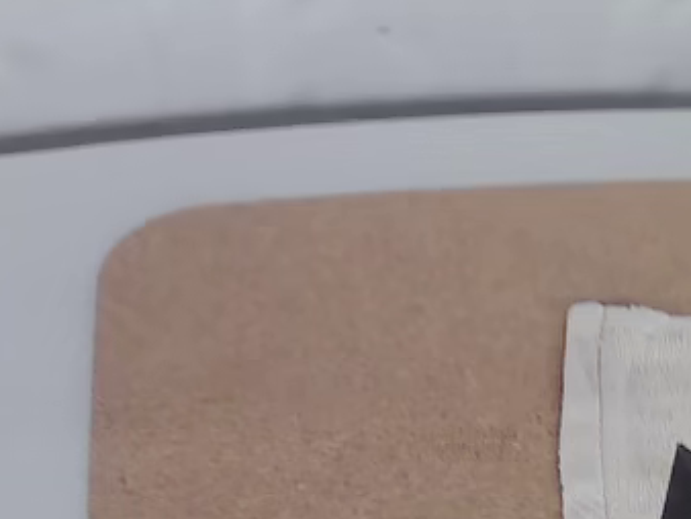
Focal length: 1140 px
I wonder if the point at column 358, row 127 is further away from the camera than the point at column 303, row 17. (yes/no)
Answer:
no
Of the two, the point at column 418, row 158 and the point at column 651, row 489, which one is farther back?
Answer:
the point at column 418, row 158
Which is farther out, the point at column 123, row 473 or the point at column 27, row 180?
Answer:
the point at column 27, row 180
